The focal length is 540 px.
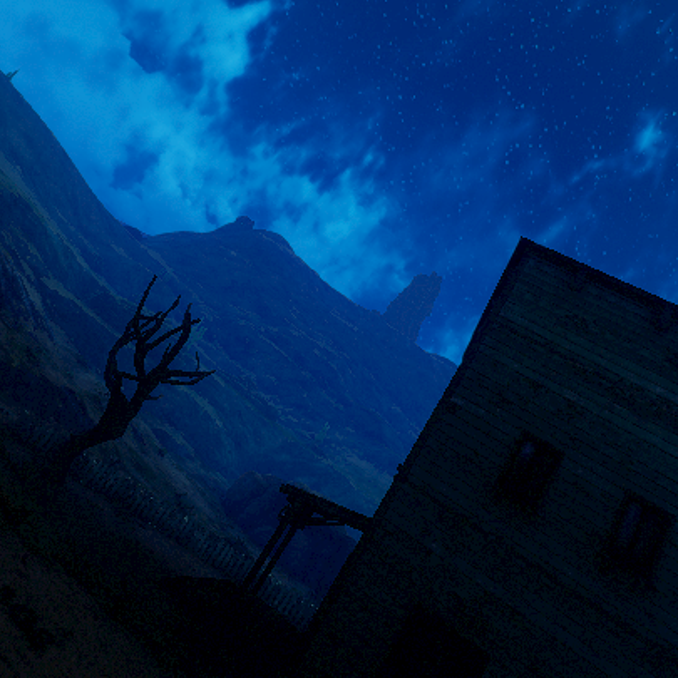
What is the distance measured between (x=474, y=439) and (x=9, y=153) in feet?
265

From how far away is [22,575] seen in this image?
249 inches

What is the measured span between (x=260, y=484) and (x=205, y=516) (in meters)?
12.8

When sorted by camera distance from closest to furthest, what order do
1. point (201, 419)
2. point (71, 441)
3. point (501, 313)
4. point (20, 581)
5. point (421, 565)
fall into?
1. point (20, 581)
2. point (421, 565)
3. point (501, 313)
4. point (71, 441)
5. point (201, 419)

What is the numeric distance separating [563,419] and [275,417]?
69190 mm

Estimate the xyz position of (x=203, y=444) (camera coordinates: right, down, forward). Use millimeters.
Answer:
(-14605, 10979, 57234)

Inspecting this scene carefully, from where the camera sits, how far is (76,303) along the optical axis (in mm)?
48017

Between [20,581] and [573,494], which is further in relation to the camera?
[573,494]

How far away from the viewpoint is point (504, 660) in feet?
33.3

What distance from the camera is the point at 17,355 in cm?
2294

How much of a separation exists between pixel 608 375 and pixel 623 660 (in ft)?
16.2

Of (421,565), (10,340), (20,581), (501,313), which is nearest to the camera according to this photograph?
(20,581)

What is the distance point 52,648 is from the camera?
5483 millimetres

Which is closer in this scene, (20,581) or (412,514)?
(20,581)

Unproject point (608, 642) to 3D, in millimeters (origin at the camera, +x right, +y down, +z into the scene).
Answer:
(4448, 5009, 10221)

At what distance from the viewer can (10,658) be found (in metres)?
4.68

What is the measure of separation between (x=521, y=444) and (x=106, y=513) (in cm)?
1216

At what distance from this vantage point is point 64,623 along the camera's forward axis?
629 centimetres

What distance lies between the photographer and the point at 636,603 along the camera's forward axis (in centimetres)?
1041

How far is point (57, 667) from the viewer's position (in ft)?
17.6

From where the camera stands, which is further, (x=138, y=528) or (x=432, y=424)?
(x=138, y=528)

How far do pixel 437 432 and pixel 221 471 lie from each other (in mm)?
50704

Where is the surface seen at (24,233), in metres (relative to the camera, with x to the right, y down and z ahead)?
(-30.01, -10.03, 47.30)
